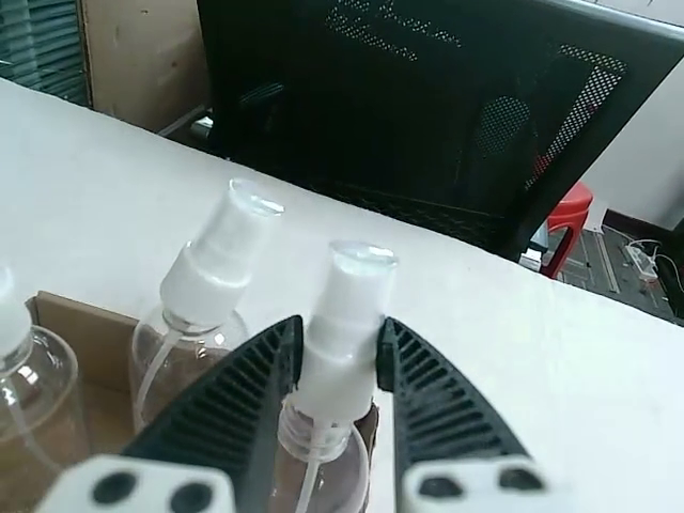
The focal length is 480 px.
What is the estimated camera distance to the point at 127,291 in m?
0.297

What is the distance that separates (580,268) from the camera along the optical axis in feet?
5.818

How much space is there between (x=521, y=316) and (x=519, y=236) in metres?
0.202

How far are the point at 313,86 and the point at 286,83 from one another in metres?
0.033

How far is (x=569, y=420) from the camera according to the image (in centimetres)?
30.7

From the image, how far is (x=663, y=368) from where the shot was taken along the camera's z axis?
0.373 m

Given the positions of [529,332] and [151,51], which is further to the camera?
[151,51]

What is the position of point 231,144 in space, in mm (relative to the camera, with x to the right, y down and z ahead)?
(-158, -148, 635)

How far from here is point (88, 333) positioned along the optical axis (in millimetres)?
229

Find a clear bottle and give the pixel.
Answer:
[322, 450]

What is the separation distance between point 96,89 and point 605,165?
1772 mm

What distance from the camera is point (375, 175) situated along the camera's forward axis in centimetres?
57.3

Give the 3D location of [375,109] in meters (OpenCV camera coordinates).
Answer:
(0.026, -0.159, 0.520)

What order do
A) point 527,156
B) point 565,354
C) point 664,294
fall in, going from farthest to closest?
point 664,294, point 527,156, point 565,354

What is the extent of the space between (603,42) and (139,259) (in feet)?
1.297

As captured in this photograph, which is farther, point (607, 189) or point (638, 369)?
point (607, 189)

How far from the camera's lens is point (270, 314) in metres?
0.321

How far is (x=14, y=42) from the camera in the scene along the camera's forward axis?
0.882 metres
